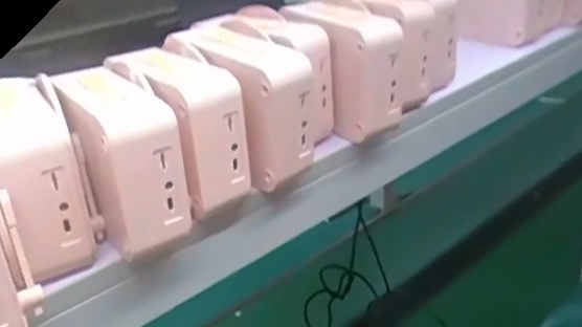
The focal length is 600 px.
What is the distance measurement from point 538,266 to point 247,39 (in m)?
1.020

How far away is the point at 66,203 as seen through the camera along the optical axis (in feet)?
1.156

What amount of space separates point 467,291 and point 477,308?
0.053 meters

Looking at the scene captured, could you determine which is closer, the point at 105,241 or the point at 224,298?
the point at 105,241

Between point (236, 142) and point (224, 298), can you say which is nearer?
point (236, 142)

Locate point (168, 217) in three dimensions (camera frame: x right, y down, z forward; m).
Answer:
(-0.076, 0.033, 0.374)

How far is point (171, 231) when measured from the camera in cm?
37.7

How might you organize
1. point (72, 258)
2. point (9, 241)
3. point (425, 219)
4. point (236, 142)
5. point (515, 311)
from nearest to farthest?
point (9, 241), point (72, 258), point (236, 142), point (515, 311), point (425, 219)

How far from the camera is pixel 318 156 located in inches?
21.95

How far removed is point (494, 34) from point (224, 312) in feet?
1.849

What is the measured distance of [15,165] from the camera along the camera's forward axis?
32.8cm

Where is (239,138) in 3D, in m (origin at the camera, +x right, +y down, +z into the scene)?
(-0.035, -0.017, 0.411)

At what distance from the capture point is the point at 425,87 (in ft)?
1.851

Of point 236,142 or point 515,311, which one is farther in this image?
point 515,311

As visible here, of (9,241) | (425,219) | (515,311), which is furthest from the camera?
(425,219)

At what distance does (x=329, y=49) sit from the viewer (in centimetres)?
48.2

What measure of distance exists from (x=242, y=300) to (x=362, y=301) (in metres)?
0.189

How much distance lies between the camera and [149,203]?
362mm

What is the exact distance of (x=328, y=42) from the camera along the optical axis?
18.85 inches

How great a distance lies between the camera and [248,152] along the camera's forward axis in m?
0.425

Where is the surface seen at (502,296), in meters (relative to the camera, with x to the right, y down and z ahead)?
(0.474, 0.296, 1.350)

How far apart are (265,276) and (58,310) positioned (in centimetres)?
54.5

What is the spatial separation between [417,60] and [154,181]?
0.960 ft
